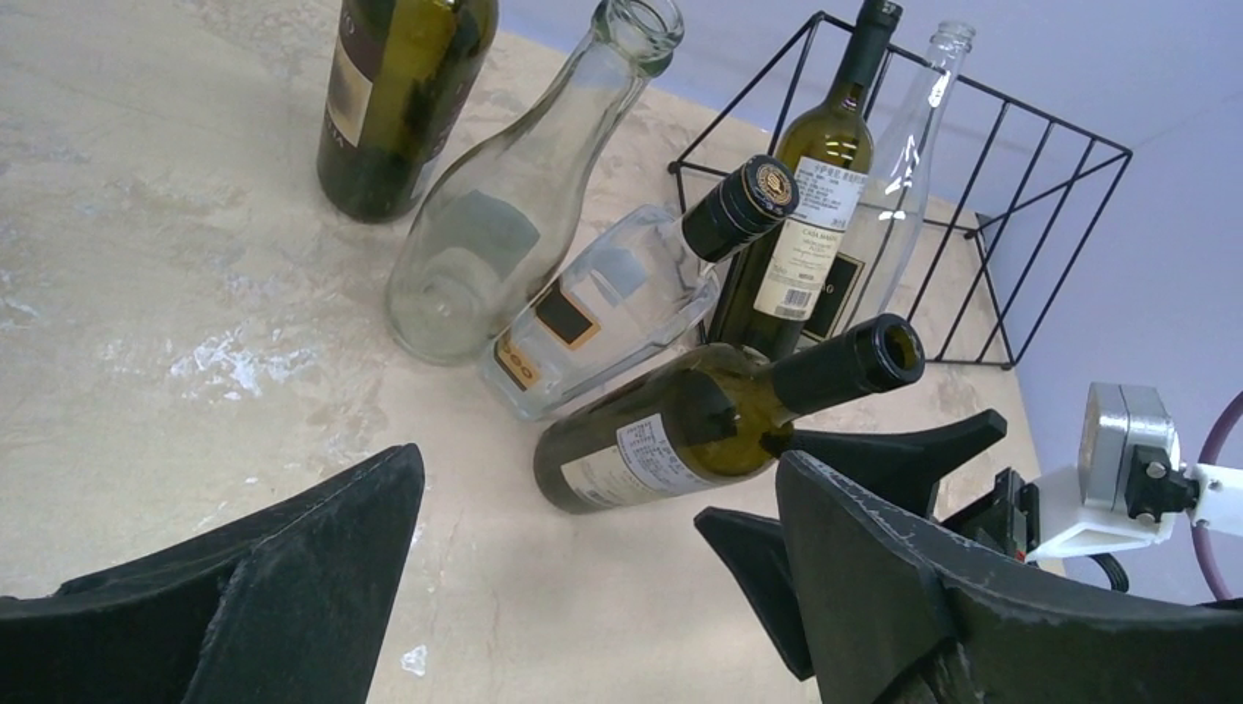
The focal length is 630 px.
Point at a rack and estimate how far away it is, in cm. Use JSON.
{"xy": [1111, 162], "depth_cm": 82.1}
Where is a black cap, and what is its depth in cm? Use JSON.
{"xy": [748, 204], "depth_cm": 25.9}
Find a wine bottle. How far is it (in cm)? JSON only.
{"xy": [412, 43], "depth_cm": 31.4}
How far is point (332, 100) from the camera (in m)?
0.37
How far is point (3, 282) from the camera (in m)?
0.34
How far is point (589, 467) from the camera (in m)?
0.39
